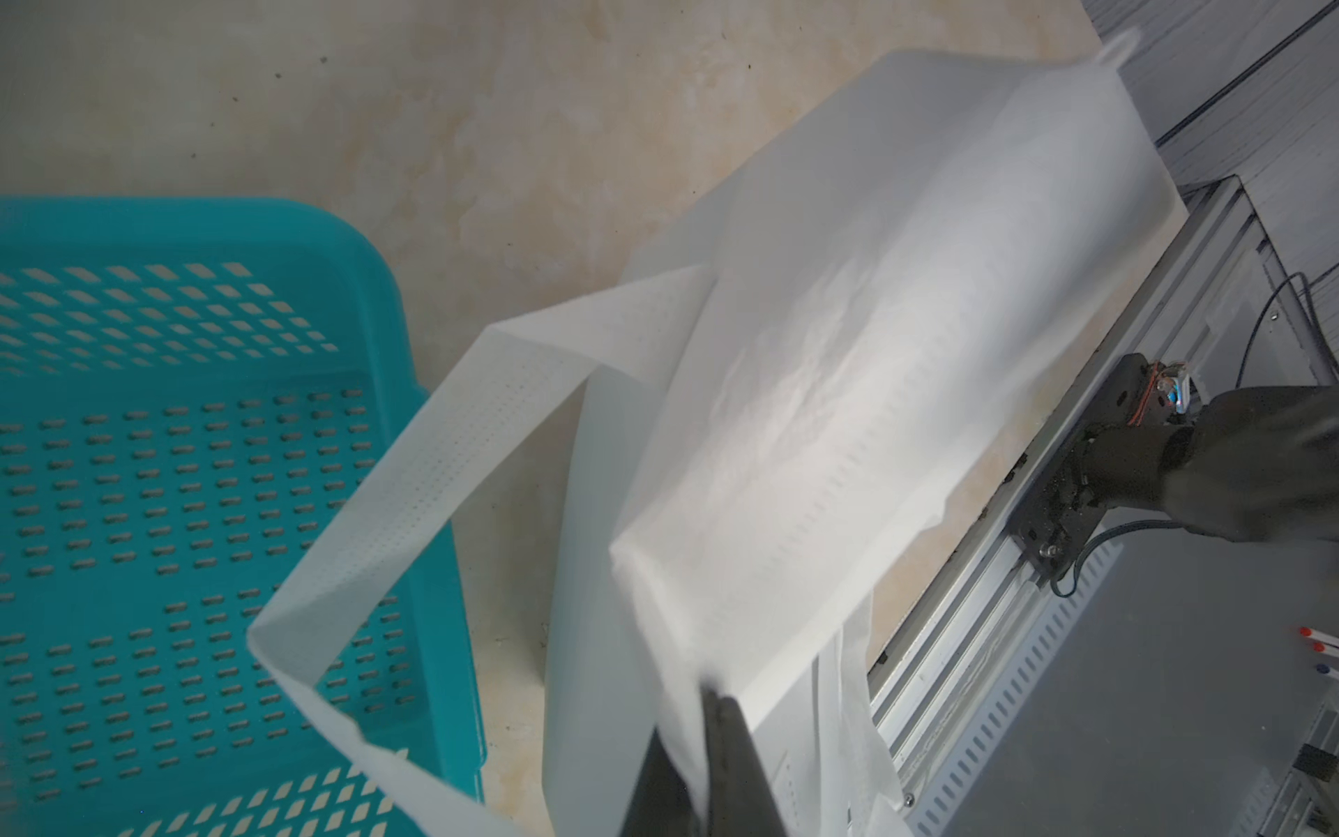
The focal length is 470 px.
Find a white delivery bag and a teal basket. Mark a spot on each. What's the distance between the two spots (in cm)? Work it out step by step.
White delivery bag: pixel (895, 277), depth ≈ 6.9 cm
Teal basket: pixel (211, 390), depth ≈ 22.6 cm
Difference across the image ≈ 26.1 cm
Depth difference = 22.6 - 6.9 = 15.7 cm
Distance = √(difference across the image² + depth difference²) = √(26.1² + 15.7²) = 30.5 cm
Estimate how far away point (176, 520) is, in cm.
22.5
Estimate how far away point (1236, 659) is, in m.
0.48
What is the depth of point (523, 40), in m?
0.27
